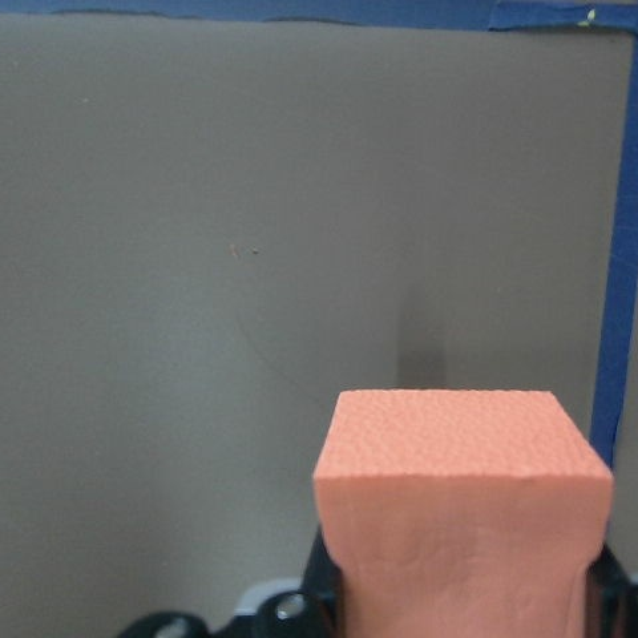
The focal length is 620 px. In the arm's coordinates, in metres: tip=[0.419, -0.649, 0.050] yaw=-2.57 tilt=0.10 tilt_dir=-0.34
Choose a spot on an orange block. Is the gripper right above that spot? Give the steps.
Orange block: pixel (464, 499)
Where the gripper would land: (452, 543)
Error right in the image ≈ 0.003 m
Error up in the image ≈ 0.024 m
Image right, in the arm's axes = (cos(yaw), sin(yaw)) = (cos(-2.57), sin(-2.57)) = (-0.841, -0.541)
Image up, in the arm's axes = (-sin(yaw), cos(yaw)) = (0.541, -0.841)
Move = error right * image right + error up * image up = 0.003 * (-0.841, -0.541) + 0.024 * (0.541, -0.841) = (0.010, -0.022) m
New position = tip + move = (0.419, -0.649) + (0.010, -0.022) = (0.429, -0.671) m
Distance to move = sqrt(0.010^2 + (-0.022)^2) = 0.024 m
Lined up (within 0.02 m)? 0.024 >= 0.02, so no
